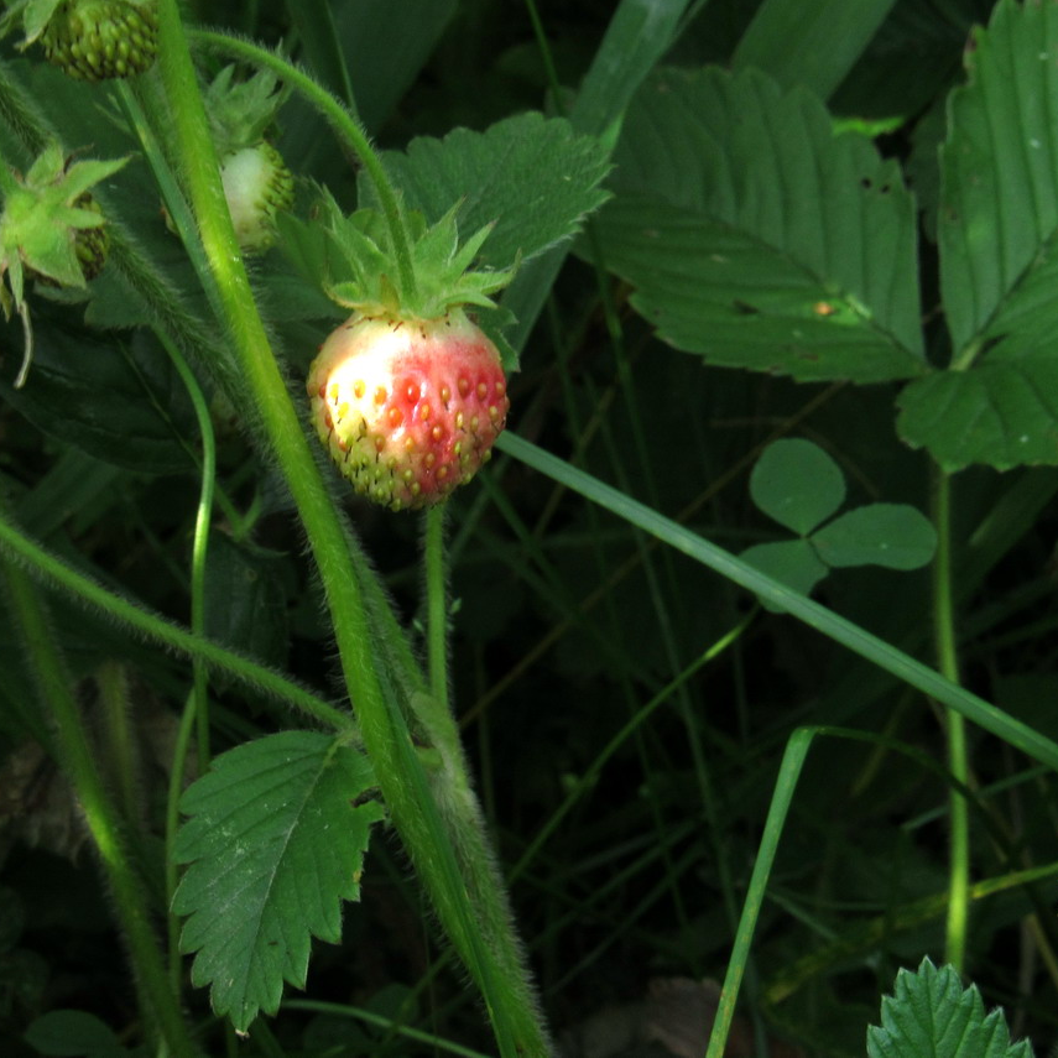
Distance from camera: which is greater, the green plant stalk @ (807, 613) or the strawberry calyx @ (50, 234)?
the green plant stalk
Roughly how much farther back than the thick green stem @ (21, 542) is the point at (869, 279)? Say it as you would aloud.
five centimetres
Give the 3D distance separating the unripe green strawberry @ (408, 404) and the green plant stalk @ (807, 613). Say it as you would aloud.
three centimetres
The strawberry calyx @ (50, 234) and the point at (484, 658): distance? Say it as you would aloud.
ten centimetres
So how far away from us is the unripe green strawberry @ (408, 404) in this picture? Say it as you would aloud.
fifteen centimetres
